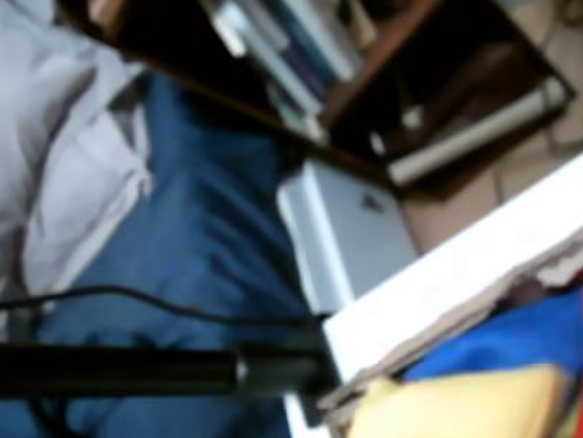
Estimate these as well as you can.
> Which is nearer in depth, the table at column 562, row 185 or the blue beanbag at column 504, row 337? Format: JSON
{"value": "blue beanbag"}
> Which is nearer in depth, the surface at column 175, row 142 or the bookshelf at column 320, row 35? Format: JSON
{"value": "bookshelf at column 320, row 35"}
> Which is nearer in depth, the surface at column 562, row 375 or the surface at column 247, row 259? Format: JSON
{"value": "surface at column 562, row 375"}
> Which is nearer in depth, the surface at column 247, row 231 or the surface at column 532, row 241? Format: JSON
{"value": "surface at column 532, row 241"}
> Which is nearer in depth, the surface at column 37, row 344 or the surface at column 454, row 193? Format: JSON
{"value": "surface at column 37, row 344"}
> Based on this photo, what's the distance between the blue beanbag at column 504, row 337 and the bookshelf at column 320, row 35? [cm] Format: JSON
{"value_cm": 45.1}
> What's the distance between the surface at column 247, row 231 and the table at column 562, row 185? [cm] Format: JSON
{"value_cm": 43.2}
